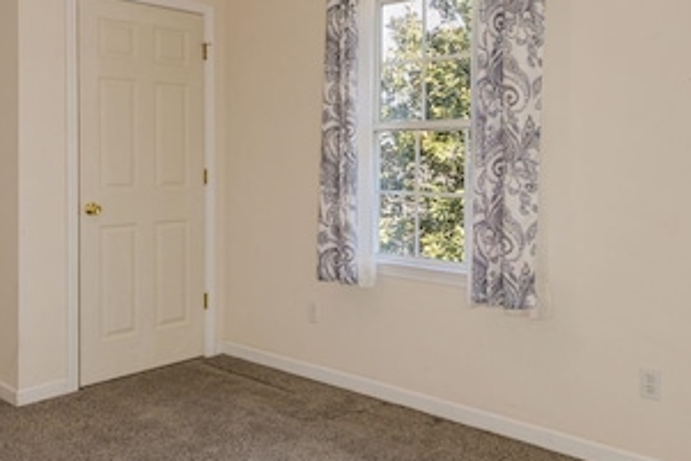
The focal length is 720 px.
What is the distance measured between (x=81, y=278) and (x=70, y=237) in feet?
0.78

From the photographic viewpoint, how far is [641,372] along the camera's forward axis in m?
2.89

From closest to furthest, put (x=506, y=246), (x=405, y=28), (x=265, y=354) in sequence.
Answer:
(x=506, y=246) → (x=405, y=28) → (x=265, y=354)

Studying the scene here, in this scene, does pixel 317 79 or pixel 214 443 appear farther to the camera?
pixel 317 79

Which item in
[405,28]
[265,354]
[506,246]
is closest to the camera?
[506,246]

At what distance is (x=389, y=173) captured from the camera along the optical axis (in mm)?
3752

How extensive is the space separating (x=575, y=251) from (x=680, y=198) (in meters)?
0.47

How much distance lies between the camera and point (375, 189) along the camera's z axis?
3736 millimetres

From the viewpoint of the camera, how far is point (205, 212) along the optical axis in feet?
14.7

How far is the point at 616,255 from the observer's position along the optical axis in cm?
290

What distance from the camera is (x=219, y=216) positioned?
14.9 feet

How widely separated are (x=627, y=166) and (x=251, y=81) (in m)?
2.32

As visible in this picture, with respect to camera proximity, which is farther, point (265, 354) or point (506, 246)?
point (265, 354)

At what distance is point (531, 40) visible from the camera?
290 cm

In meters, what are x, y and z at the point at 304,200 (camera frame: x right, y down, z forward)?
(-0.23, -0.18, 4.09)

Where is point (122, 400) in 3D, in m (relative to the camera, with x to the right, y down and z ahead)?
(-1.12, 0.84, 3.79)

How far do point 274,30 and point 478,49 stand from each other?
1.50 m

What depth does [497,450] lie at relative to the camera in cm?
317

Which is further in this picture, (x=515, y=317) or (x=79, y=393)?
(x=79, y=393)

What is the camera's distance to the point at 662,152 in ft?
8.99

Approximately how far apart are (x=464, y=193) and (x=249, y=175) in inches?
59.0

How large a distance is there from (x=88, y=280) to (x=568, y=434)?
98.9 inches

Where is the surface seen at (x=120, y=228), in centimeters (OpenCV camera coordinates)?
(-125, -3, 407)
